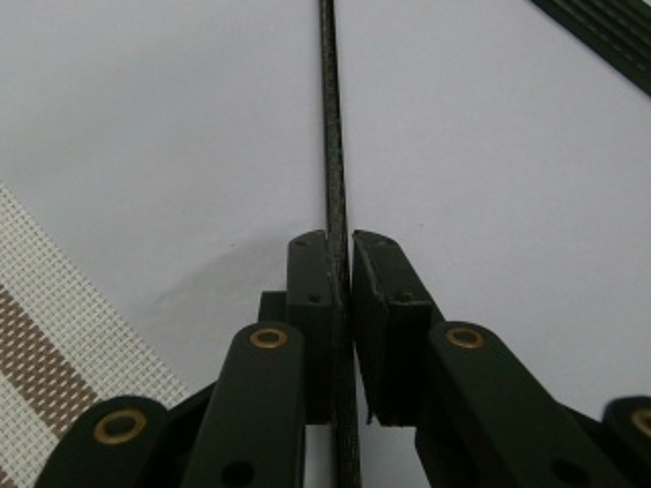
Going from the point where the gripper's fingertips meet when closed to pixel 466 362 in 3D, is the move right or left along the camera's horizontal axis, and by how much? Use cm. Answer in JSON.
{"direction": "right", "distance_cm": 1.7}

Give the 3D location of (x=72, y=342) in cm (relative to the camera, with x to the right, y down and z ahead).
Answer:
(-5.9, 2.3, 9.9)

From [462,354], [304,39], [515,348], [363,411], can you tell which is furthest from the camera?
[304,39]

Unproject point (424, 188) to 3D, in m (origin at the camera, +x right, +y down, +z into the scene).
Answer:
(0.028, -0.016, 0.126)

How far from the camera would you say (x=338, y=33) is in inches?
5.46

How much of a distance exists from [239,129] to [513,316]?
0.295 feet

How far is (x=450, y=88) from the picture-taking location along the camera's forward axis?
139 millimetres

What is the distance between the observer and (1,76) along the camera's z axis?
0.12 metres

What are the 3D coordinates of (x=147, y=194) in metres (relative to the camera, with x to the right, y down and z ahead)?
(-0.047, -0.013, 0.113)

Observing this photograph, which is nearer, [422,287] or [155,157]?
[422,287]

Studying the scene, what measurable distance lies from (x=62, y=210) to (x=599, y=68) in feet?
0.56

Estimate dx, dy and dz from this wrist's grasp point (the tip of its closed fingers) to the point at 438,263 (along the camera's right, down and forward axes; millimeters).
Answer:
(27, -2, 6)

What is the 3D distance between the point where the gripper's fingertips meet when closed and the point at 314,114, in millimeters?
48

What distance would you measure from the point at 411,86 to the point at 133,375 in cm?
11.2

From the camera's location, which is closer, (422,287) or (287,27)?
(422,287)

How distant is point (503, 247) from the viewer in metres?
0.12

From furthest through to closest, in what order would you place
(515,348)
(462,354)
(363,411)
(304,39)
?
(304,39) > (515,348) > (363,411) > (462,354)

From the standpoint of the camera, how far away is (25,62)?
0.12 meters

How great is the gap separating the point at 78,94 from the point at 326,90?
0.07 meters

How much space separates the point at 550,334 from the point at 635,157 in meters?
0.07

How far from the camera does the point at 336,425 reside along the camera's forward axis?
8.7 cm

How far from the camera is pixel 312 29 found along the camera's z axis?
0.14 meters

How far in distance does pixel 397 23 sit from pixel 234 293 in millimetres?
101

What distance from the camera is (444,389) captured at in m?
0.07

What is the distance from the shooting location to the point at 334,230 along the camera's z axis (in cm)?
11.1

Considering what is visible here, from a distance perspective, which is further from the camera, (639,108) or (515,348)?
(639,108)

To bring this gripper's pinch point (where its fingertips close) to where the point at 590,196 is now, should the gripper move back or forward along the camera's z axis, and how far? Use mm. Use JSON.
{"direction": "forward", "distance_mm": 20}
